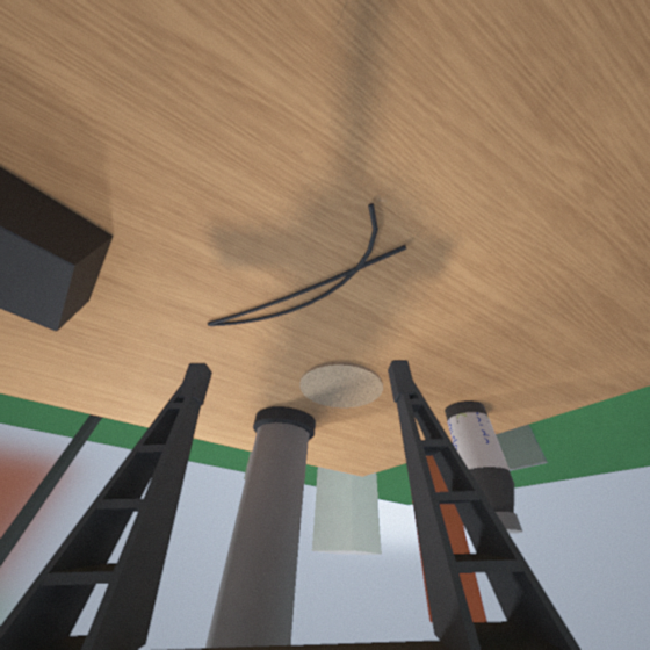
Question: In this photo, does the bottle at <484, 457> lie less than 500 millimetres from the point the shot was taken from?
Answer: yes

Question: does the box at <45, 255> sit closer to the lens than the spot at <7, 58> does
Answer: no

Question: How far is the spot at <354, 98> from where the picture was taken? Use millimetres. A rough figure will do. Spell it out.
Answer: one hundred sixteen millimetres

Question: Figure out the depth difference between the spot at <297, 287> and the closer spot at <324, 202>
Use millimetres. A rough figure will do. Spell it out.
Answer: forty-seven millimetres

